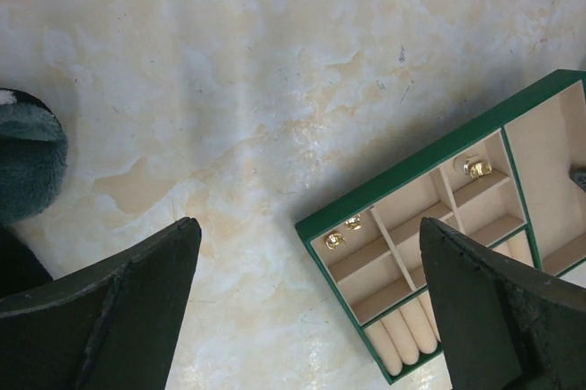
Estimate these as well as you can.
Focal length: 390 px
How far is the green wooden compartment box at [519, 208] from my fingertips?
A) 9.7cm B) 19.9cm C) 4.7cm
B)
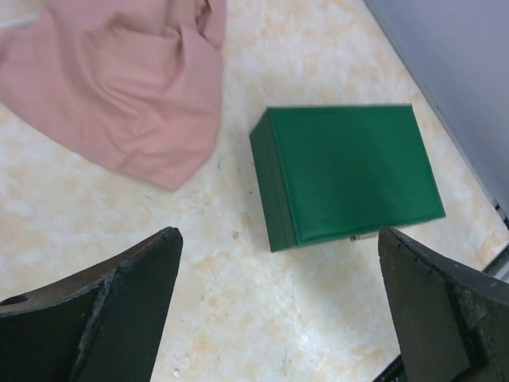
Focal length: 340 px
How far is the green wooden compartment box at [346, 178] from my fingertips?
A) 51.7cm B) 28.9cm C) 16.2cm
B)
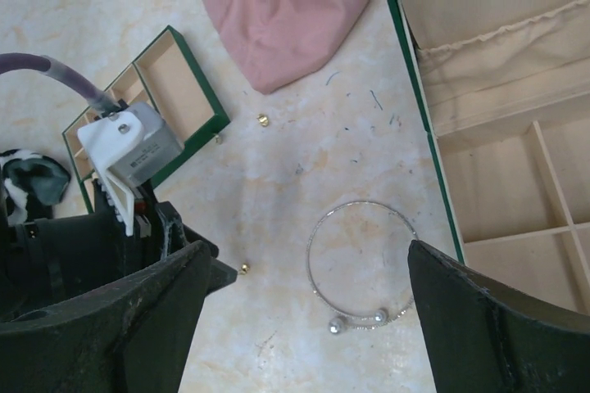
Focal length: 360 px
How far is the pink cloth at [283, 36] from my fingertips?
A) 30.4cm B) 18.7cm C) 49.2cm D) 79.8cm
A)
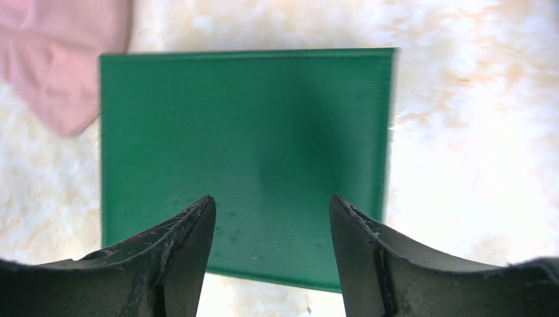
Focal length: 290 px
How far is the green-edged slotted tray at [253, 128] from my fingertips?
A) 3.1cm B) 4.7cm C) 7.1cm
C)
